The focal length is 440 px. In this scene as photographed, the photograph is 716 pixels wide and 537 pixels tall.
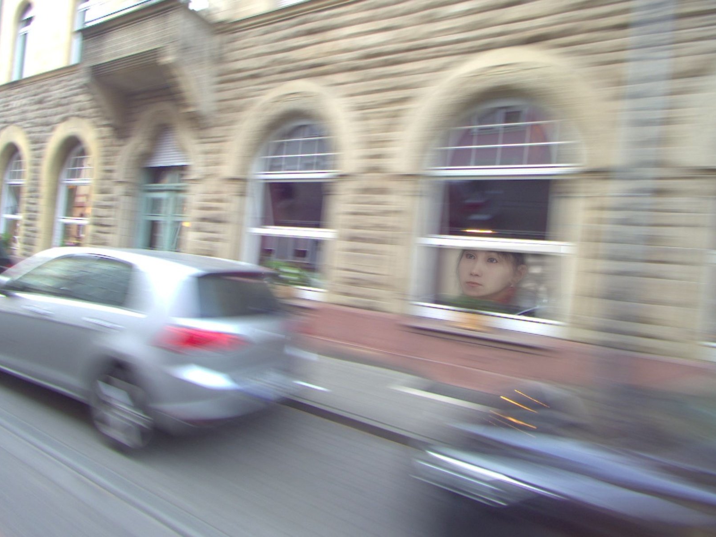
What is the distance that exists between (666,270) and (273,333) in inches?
161

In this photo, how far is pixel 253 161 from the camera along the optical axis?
7870 mm

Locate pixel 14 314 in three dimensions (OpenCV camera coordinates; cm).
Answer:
(-311, 40, 388)

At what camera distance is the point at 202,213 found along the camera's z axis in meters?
8.14

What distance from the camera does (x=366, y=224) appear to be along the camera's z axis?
6.42 metres

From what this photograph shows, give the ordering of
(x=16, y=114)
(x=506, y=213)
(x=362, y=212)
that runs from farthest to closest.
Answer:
(x=506, y=213) > (x=16, y=114) > (x=362, y=212)

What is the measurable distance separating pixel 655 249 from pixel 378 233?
129 inches

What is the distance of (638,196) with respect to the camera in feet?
15.9

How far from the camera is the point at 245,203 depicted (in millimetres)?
7837

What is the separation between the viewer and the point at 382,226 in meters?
6.34

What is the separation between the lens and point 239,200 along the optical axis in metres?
7.78

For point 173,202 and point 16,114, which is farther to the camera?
point 16,114

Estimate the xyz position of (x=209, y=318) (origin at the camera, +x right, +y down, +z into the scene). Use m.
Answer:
(-1.09, 0.35, 3.17)

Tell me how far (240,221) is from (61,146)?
641 cm

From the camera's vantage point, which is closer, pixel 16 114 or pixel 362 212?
pixel 362 212

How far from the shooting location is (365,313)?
20.8 feet

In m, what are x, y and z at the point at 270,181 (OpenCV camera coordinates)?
(-1.57, -1.50, 7.87)

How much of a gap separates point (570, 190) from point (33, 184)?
12520 mm

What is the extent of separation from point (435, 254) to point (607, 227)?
233 centimetres

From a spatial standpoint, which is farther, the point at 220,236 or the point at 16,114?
the point at 16,114

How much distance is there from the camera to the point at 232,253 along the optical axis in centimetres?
778

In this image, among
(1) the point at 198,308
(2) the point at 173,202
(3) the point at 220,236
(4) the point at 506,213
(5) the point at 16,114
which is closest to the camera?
(1) the point at 198,308

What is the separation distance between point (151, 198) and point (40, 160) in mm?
4188
